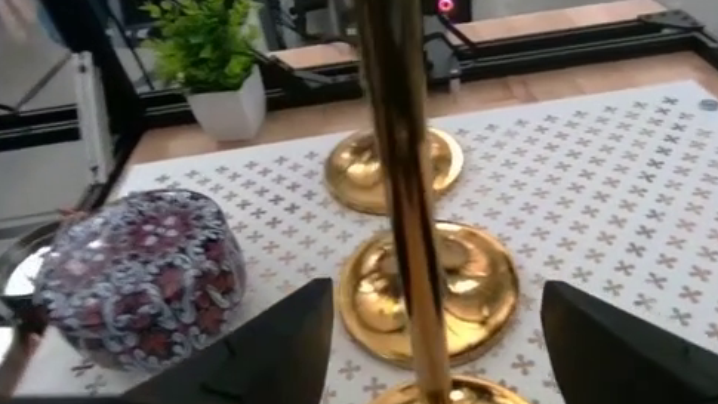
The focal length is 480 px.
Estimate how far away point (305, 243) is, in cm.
20.4
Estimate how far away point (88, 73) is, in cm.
54.6
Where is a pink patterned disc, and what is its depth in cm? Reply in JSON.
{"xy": [141, 278], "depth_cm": 14.2}
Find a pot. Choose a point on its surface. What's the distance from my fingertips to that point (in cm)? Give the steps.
Where the fingertips would meet: at (444, 302), depth ≈ 10.9 cm
Pot: at (230, 110), depth ≈ 53.3 cm
Ahead = object depth - fingertip depth = 53.3 - 10.9 = 42.4 cm
Right of the fingertips ≈ -19.6 cm
Down from the fingertips ≈ -14.0 cm
Total distance = sqrt(ahead^2 + right^2 + down^2) = sqrt(42.4^2 + (-19.6)^2 + (-14.0)^2) = 48.8 cm
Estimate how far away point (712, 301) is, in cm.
16.0
